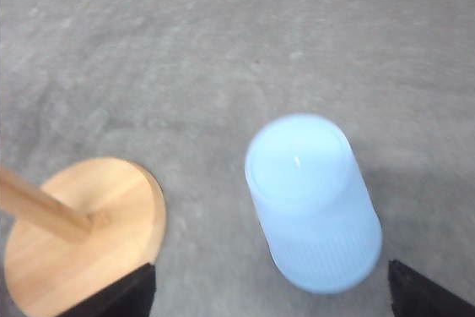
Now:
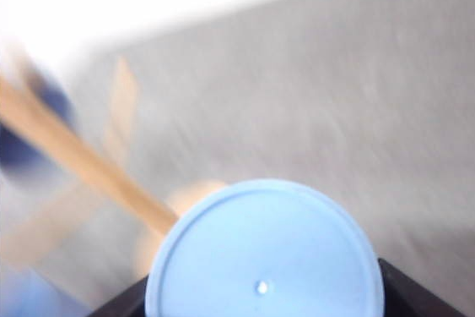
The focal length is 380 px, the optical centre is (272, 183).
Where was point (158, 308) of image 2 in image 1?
moved
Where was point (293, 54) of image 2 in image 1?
out of view
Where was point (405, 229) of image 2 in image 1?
hidden
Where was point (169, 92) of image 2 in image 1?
[37, 28]
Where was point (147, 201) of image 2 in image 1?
[13, 184]
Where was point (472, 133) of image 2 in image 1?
[403, 106]
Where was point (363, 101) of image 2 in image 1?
[286, 61]
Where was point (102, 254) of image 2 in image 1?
out of view
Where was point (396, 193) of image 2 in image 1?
hidden
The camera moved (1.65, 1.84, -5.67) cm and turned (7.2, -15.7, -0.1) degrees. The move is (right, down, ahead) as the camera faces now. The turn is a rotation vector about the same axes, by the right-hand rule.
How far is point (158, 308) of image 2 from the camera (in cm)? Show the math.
Match in image 1: it moved, so can't triangulate
Depth ~ 9.3 cm
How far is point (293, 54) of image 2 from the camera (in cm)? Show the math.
Match in image 1: out of view, so can't triangulate
Depth ~ 55.8 cm
